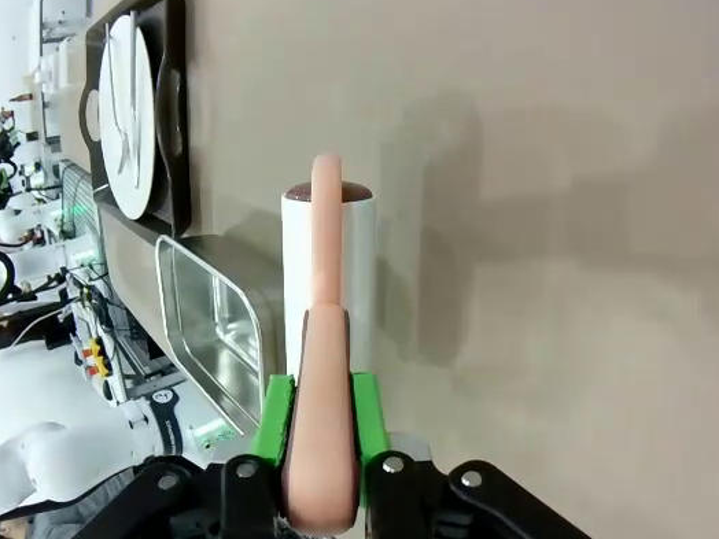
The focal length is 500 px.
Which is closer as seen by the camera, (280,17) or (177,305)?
(280,17)

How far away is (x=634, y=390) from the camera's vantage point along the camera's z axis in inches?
7.11

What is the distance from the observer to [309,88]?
0.984ft

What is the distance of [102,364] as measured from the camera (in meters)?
1.960

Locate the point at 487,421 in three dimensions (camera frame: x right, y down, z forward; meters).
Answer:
(0.068, 0.079, 0.246)

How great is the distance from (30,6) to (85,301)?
363.4cm

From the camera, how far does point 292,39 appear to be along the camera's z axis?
301mm

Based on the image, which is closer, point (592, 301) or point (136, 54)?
point (592, 301)

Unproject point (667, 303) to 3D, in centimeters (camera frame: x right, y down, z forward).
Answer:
(11.8, 1.2, 16.4)

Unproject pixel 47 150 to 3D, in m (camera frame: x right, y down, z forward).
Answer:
(-2.535, -1.000, 3.418)

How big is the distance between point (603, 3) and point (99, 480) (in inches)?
34.49

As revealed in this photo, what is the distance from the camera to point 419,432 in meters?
0.288

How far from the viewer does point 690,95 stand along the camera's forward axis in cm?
14.0

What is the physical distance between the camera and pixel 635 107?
0.158 meters

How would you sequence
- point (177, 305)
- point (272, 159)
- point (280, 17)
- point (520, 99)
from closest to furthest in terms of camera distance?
point (520, 99) < point (280, 17) < point (272, 159) < point (177, 305)

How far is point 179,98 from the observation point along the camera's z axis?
436 mm

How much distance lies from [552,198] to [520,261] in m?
0.033

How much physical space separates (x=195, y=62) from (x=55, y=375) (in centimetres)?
454.4

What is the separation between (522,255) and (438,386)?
0.095 m

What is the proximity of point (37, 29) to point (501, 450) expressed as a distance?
15.047 ft

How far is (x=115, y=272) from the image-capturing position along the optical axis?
0.817 meters

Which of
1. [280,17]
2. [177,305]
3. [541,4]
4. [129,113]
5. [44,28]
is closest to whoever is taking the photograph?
[541,4]

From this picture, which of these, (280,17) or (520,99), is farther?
(280,17)
